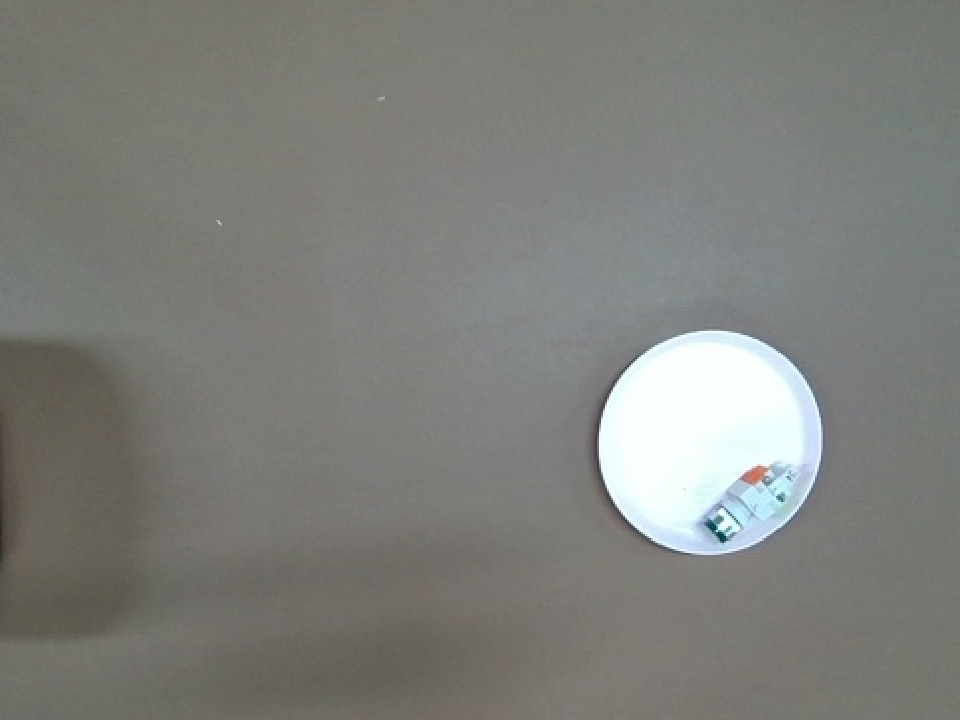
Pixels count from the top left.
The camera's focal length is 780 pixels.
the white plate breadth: 7.2 inches
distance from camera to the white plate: 25.7 inches
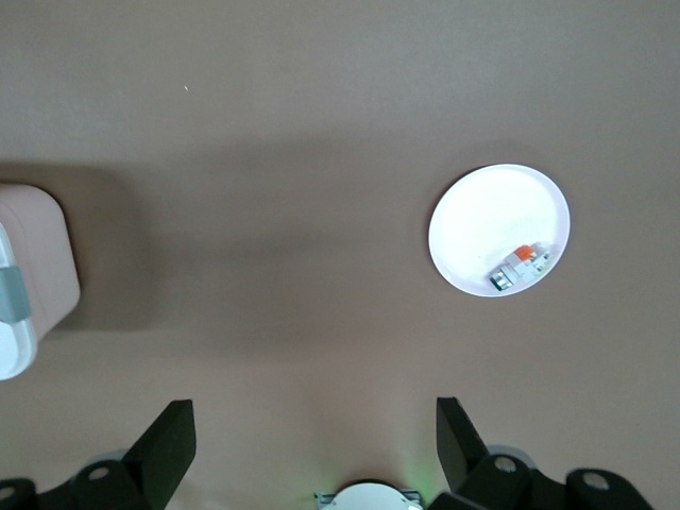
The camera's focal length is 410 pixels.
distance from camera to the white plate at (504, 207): 21.6 inches
